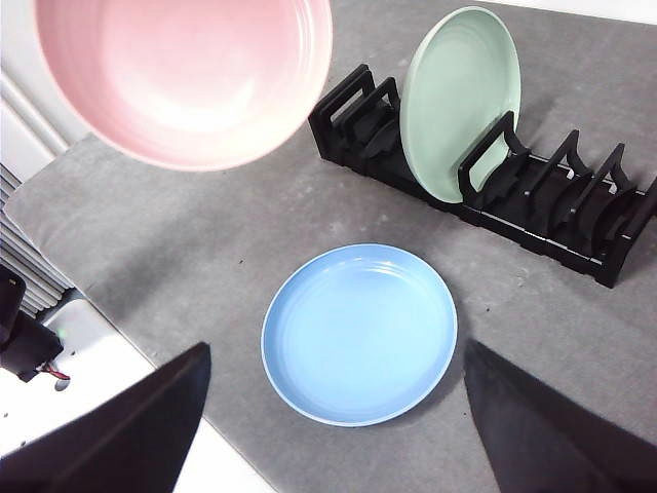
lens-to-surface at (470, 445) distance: 396 millimetres.
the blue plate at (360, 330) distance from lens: 477 millimetres.
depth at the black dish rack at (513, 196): 522 millimetres.
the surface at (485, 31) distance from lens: 487 millimetres.
